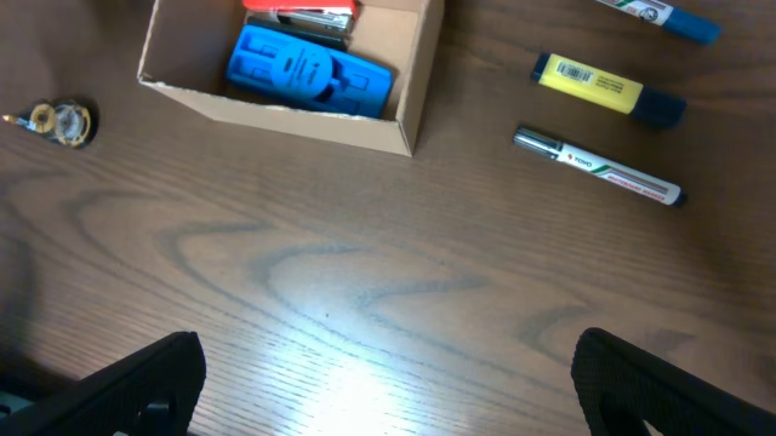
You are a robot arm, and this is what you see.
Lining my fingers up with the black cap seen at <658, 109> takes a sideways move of 21.0 cm right.
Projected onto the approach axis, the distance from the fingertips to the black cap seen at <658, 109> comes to 23.8 cm.
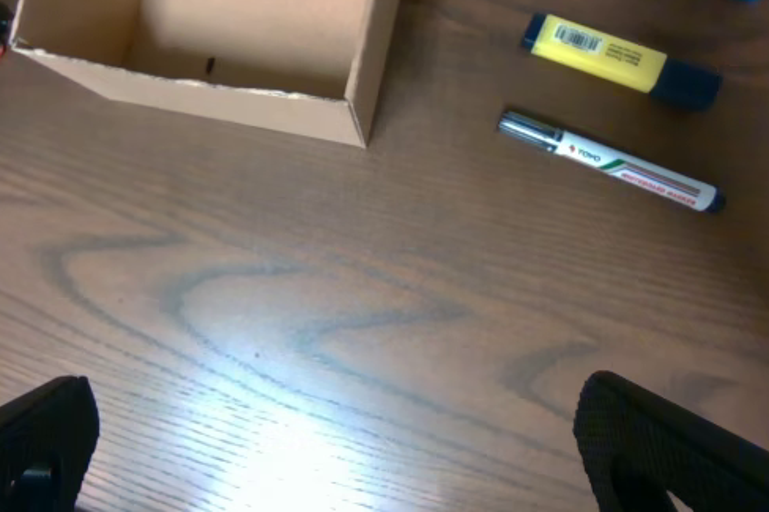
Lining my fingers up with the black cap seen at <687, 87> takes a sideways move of 21.1 cm right.
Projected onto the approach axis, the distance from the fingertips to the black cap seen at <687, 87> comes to 23.8 cm.
